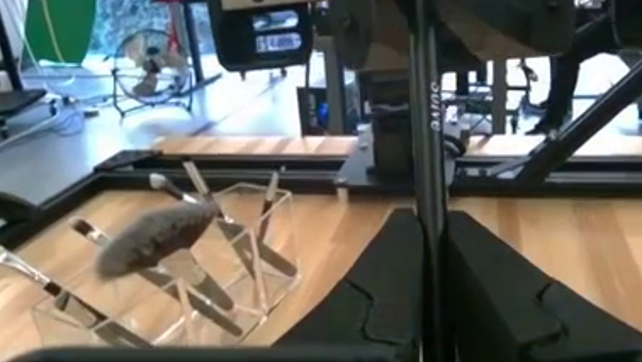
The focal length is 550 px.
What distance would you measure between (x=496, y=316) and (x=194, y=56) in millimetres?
4713

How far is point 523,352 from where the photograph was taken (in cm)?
5.9

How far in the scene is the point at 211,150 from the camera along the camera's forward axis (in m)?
0.780

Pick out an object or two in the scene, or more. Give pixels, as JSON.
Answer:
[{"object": "thin dark makeup brush", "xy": [422, 172]}]

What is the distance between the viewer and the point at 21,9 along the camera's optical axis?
4631 mm

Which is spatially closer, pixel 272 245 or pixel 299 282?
pixel 299 282

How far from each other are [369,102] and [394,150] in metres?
0.063

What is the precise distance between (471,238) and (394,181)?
0.511 meters

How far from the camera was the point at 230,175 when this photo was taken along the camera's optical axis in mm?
689

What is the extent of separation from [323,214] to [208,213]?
0.257 m

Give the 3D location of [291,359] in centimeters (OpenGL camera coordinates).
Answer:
(-0.2, -1.1, -3.7)

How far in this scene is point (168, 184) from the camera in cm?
68.8

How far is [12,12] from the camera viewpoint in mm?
4586

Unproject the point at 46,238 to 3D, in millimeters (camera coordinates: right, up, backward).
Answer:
(-284, -59, -615)

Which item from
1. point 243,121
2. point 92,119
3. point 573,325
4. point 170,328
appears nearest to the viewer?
point 573,325

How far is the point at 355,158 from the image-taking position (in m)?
0.656

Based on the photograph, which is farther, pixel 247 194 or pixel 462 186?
pixel 247 194

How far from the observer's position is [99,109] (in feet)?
14.546
